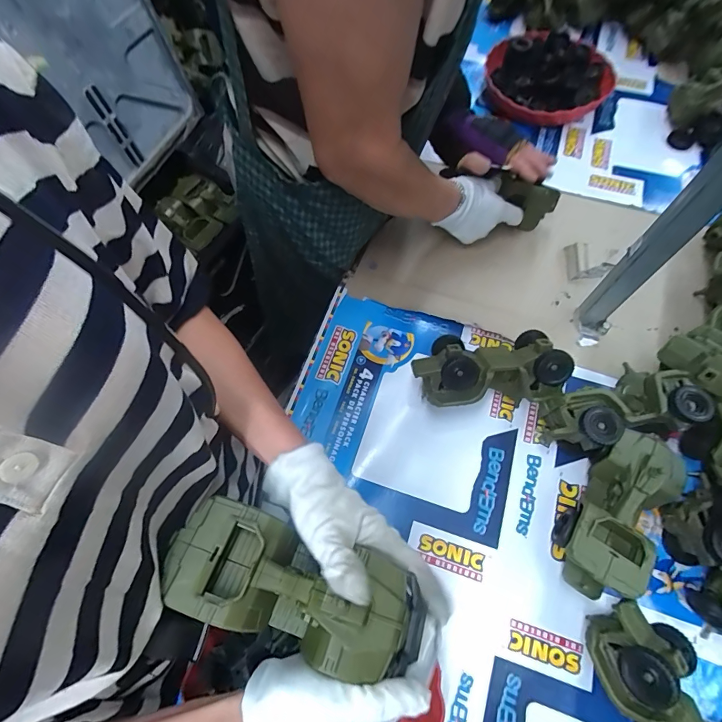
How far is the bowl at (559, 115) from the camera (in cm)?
79.6
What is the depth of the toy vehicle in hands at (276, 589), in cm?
29.8
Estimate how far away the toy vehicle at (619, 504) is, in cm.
44.9
